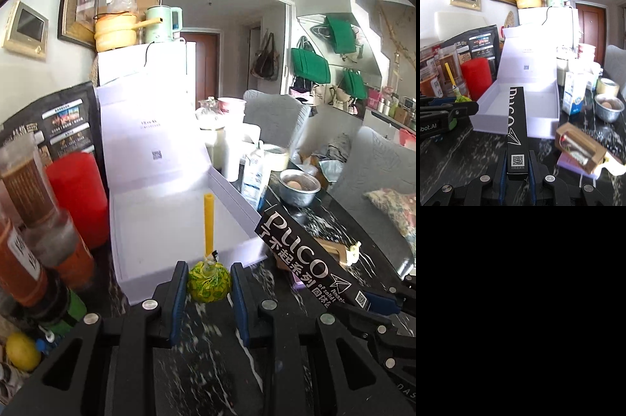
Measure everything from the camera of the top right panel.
(1) Find the true width of the long black PUCO box at 517,120. [mm] No need to be exact.
Solution: 18
(2) How far away does the milk carton at 573,97 sit from the point where this was shot in mm? No need to be exact.
Solution: 313
